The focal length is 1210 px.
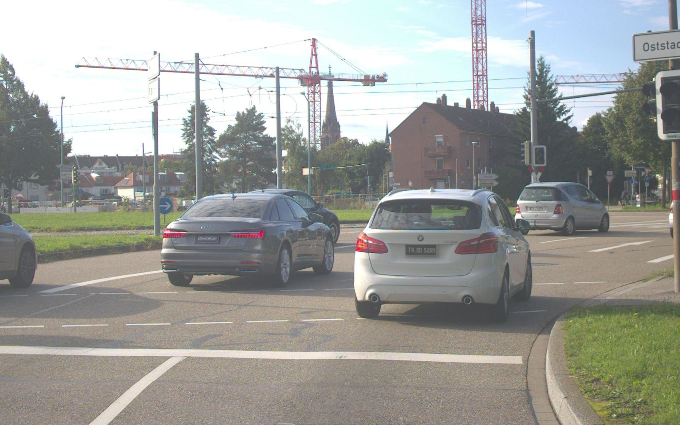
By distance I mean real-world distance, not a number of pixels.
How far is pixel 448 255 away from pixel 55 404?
584 centimetres

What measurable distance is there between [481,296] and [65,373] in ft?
16.1

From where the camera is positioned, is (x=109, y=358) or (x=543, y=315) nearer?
(x=109, y=358)

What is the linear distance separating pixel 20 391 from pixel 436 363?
3679 millimetres

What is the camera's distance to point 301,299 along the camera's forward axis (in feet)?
55.2

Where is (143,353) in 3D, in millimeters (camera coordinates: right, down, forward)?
(-1813, 1345, 11335)

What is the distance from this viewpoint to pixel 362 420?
8246 millimetres

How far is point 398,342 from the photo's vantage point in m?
12.4

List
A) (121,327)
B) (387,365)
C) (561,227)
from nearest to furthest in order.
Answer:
(387,365), (121,327), (561,227)

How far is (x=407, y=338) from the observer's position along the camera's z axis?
41.9ft

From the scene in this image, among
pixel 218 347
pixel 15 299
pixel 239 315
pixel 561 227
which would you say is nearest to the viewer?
pixel 218 347

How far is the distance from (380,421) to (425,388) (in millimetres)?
1336

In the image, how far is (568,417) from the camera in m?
8.30

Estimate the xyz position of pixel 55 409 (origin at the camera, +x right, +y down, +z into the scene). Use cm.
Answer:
(-198, 140, 852)

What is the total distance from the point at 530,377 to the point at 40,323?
6338 millimetres

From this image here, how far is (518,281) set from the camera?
1422 centimetres

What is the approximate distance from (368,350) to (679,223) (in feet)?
72.7

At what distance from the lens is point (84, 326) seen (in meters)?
13.7

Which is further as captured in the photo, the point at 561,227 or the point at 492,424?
the point at 561,227

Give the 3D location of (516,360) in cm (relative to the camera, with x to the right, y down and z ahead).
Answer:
(164, 138, 1111)

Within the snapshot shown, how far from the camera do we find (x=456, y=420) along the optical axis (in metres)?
8.32

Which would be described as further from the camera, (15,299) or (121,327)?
(15,299)

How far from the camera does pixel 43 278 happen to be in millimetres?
20642
